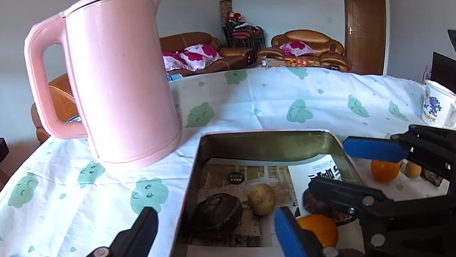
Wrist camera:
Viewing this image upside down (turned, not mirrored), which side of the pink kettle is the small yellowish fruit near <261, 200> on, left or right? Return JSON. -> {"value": "left"}
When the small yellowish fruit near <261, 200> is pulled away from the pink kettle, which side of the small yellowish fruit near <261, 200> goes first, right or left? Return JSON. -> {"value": "right"}
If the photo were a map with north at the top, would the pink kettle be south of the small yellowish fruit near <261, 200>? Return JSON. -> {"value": "no"}
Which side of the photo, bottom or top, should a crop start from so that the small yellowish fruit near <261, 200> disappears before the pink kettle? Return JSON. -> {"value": "bottom"}
